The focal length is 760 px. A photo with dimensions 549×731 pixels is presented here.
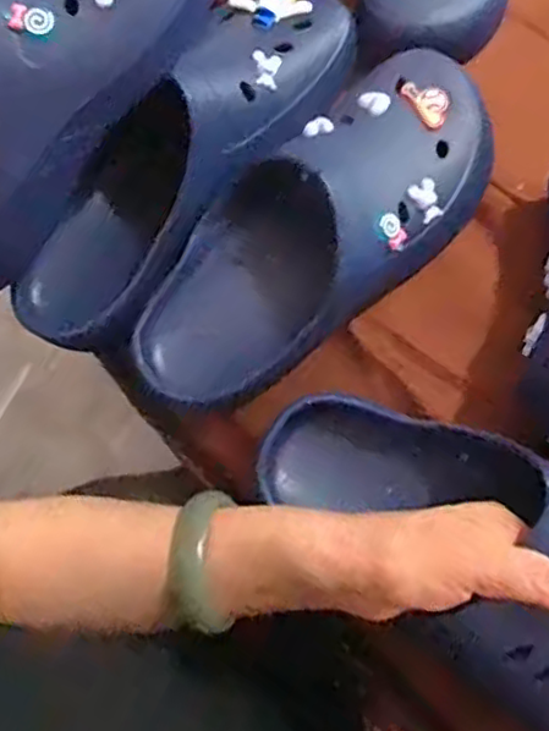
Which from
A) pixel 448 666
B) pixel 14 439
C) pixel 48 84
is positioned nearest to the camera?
pixel 48 84

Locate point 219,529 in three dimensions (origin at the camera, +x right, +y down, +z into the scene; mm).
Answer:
(-26, 78, 397)

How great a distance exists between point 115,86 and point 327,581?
27.5 cm

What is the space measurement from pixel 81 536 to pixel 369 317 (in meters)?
0.21

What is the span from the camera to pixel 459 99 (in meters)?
0.47

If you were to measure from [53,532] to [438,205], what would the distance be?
0.928ft

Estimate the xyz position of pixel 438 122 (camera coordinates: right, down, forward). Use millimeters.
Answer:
(105, -155, 466)

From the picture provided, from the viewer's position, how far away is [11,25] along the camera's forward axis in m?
0.37

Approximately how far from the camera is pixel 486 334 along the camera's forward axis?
1.586 ft

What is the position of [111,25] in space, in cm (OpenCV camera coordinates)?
(-8.8, -18.3, 39.0)

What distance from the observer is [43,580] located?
1.328 feet

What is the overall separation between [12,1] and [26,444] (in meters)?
0.84

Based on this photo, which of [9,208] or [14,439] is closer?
[9,208]

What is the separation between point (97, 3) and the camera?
0.38m

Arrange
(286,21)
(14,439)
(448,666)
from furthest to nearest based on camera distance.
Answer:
(14,439) → (286,21) → (448,666)

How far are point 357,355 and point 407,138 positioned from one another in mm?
142

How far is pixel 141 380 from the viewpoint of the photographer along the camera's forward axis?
47.8 cm

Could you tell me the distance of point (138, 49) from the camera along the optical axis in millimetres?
399

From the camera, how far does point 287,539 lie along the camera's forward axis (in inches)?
14.94

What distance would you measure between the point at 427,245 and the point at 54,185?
229mm

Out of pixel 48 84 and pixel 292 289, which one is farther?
pixel 292 289

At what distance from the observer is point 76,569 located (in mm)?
404

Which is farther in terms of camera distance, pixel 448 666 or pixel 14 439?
pixel 14 439
